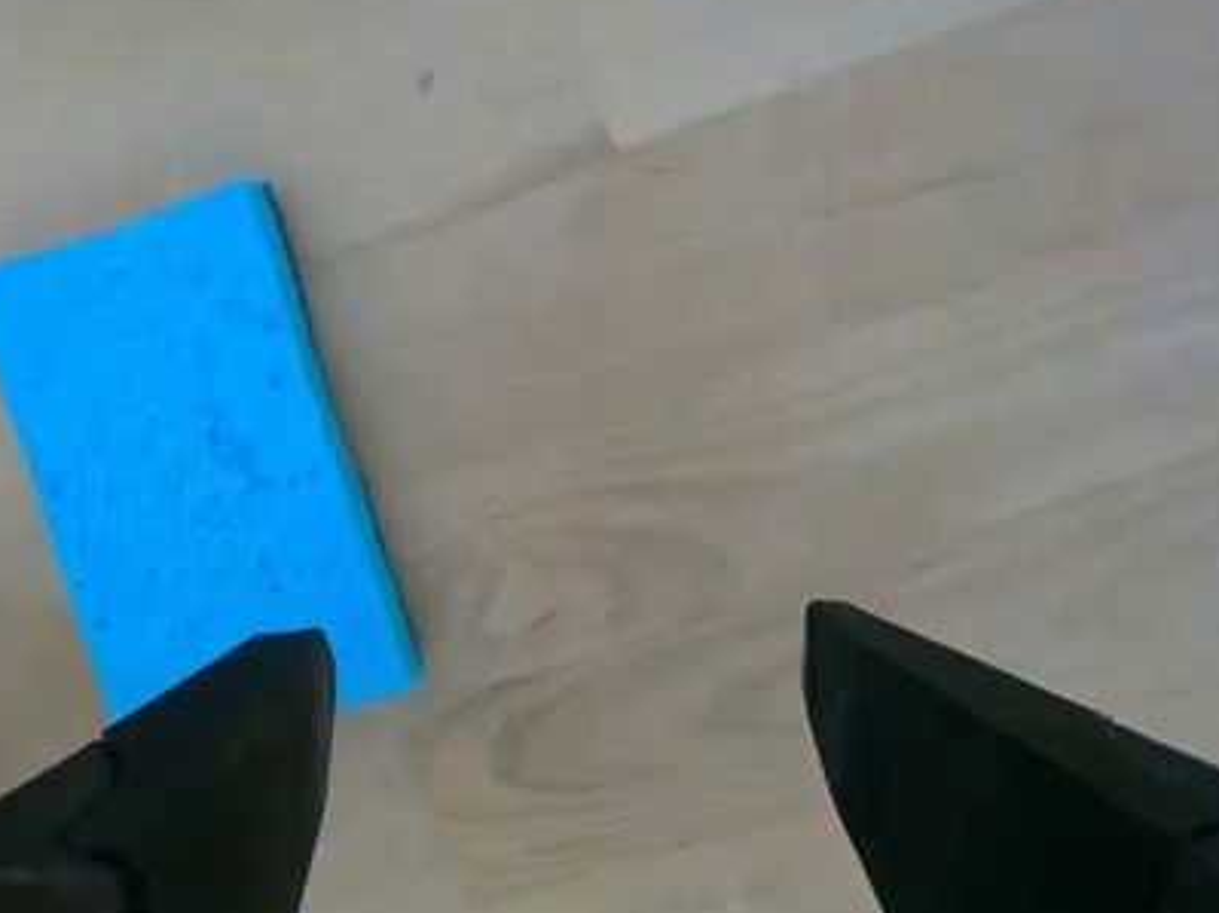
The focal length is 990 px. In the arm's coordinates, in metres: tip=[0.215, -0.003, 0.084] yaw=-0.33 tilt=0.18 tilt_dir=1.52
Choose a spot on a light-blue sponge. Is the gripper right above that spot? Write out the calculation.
Light-blue sponge: at (142, 325)
Where the gripper would land: (541, 481)
Error right in the image ≈ -0.076 m
Error up in the image ≈ 0.032 m
Image right, in the arm's axes = (cos(yaw), sin(yaw)) = (cos(-0.33), sin(-0.33)) = (0.946, -0.324)
Image up, in the arm's axes = (-sin(yaw), cos(yaw)) = (0.324, 0.946)
Move = error right * image right + error up * image up = -0.076 * (0.946, -0.324) + 0.032 * (0.324, 0.946) = (-0.062, 0.055) m
Target = tip + move = (0.215, -0.003) + (-0.062, 0.055) = (0.153, 0.052) m
Distance to move = sqrt((-0.062)^2 + 0.055^2) = 0.083 m
Lined up (within 0.02 m)? 0.083 >= 0.02, so no
